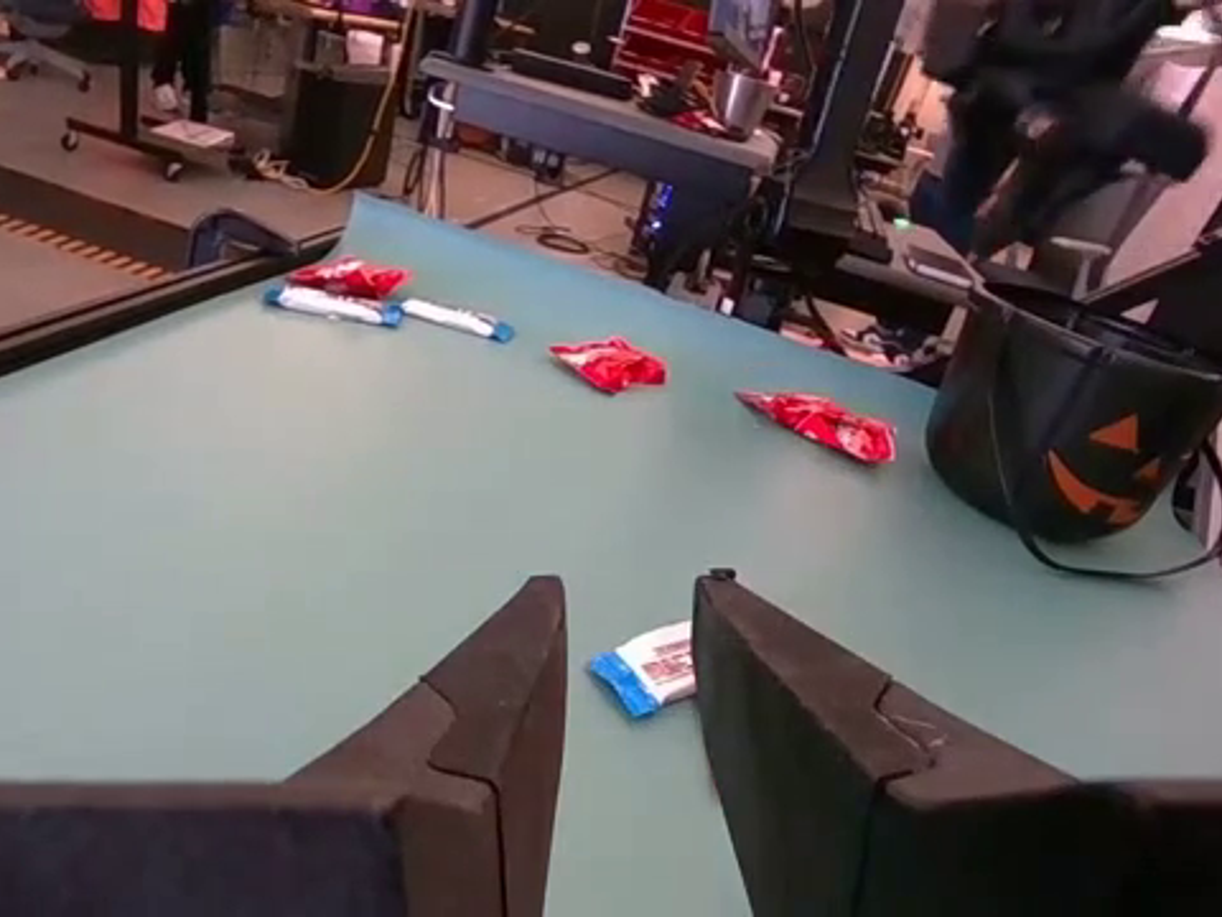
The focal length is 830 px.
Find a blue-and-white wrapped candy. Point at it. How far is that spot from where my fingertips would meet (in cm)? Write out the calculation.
Where the fingertips would meet: at (633, 611), depth ≈ 11.0 cm
Blue-and-white wrapped candy: at (647, 671), depth ≈ 32.4 cm
Ahead = object depth − fingertip depth = 32.4 − 11.0 = 21.4 cm
Right of the fingertips ≈ 2.6 cm
Down from the fingertips ≈ 6.1 cm
Distance = √(ahead² + right² + down²) = √(21.4² + 2.6² + 6.1²) = 22.4 cm
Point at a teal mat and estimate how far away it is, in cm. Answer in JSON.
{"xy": [118, 510], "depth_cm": 34.7}
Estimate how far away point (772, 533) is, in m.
0.466
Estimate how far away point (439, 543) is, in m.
0.383
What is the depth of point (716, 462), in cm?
53.0
